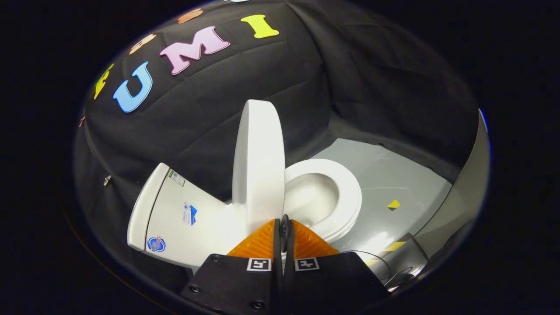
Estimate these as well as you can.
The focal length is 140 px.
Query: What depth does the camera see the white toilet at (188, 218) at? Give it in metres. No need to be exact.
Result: It's roughly 0.30 metres from the lens.
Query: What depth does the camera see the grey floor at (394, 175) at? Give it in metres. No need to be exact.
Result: The depth is 0.65 metres.
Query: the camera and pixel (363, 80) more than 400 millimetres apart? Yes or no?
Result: Yes
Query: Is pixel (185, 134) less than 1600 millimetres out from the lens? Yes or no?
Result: Yes
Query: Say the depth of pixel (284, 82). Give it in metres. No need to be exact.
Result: Depth: 0.72 metres.
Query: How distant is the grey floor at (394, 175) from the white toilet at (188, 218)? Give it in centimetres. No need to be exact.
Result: roughly 97 centimetres
